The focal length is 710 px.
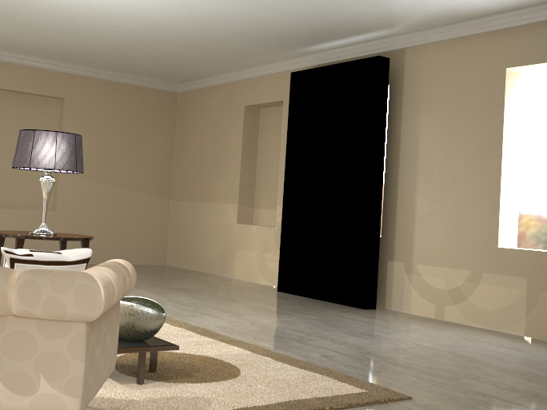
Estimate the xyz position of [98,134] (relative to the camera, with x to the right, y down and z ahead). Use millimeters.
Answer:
(-2120, -853, 8463)

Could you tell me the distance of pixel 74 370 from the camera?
1.88m

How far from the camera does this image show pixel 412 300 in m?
5.94

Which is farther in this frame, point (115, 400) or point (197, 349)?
point (197, 349)

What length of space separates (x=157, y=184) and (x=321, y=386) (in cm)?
620

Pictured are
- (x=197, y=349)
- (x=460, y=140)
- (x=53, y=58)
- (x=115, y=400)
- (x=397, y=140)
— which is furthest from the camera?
(x=53, y=58)

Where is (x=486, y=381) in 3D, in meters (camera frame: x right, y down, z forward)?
(1.03, 0.86, 3.54)

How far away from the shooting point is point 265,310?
5.50 metres

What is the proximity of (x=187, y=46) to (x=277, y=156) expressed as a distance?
5.25 ft

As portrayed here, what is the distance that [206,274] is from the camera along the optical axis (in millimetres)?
8152

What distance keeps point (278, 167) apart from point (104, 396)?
5.29m

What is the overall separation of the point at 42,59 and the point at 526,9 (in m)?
5.29

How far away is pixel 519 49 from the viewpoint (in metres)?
5.27

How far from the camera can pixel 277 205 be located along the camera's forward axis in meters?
7.41

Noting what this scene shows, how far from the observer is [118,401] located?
8.59 ft

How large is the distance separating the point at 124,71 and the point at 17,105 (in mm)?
1334

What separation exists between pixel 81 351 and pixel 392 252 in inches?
178

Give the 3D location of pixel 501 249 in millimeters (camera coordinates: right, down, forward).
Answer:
(1665, 325, 5318)

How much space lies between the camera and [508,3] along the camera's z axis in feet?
16.8

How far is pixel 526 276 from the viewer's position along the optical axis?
5.15 meters

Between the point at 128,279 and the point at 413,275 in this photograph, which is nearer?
the point at 128,279

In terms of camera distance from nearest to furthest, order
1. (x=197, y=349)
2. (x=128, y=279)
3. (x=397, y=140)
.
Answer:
(x=128, y=279)
(x=197, y=349)
(x=397, y=140)

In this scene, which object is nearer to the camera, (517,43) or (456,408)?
(456,408)
